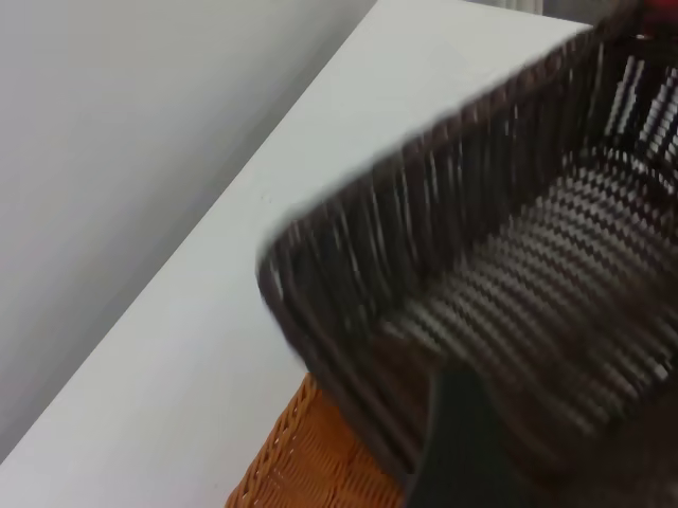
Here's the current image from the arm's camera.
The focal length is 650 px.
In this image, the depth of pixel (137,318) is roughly 674 mm.
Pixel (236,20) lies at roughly 813 mm from the camera.
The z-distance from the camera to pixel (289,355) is 613 mm.
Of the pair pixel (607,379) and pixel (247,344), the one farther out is pixel (247,344).
